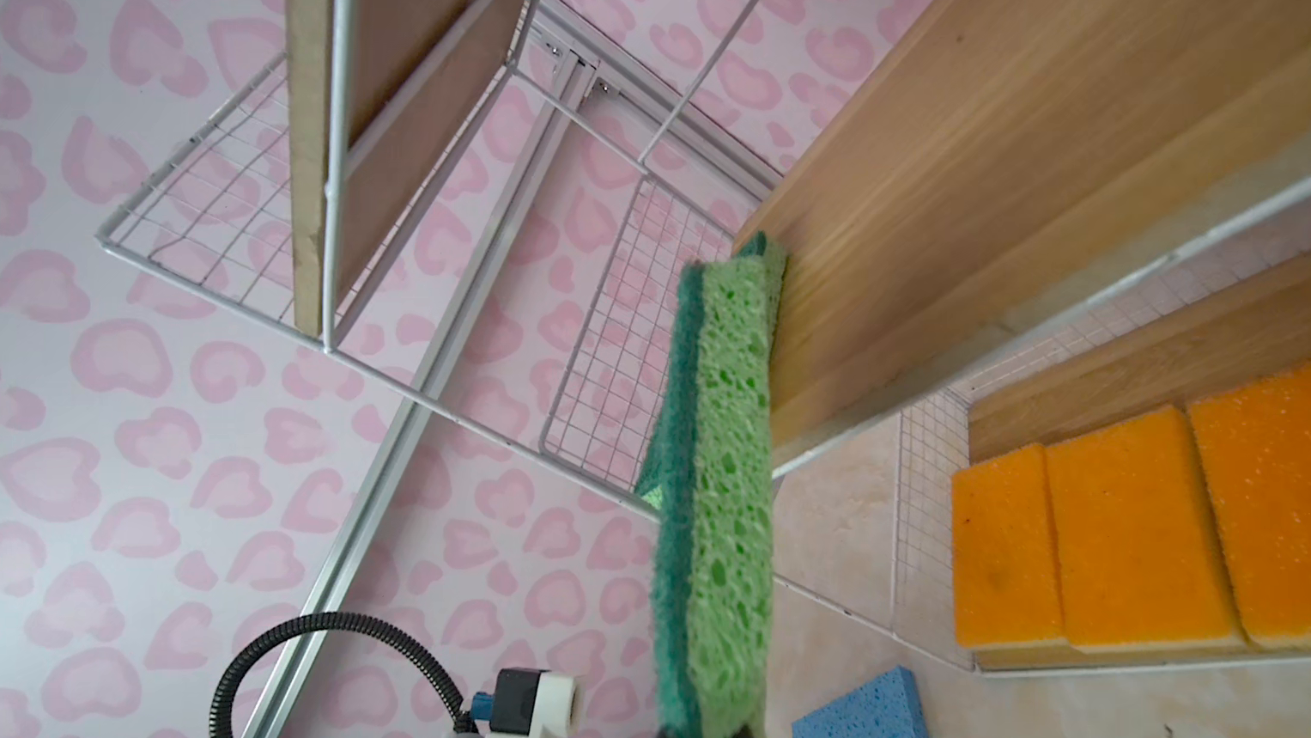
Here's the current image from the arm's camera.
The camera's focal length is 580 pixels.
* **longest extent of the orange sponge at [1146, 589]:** 115 millimetres
